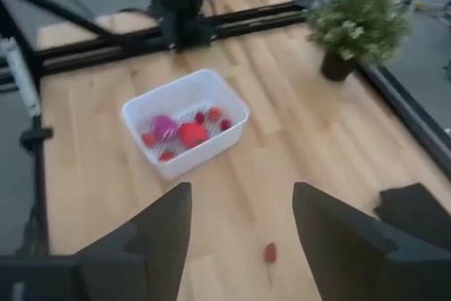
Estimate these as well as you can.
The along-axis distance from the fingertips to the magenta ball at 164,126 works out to 42.1 cm.
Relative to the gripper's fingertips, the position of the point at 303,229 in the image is lower.
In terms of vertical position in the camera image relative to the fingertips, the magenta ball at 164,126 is further up.
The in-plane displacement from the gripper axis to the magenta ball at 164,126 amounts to 11.4 cm to the left and 10.7 cm down.
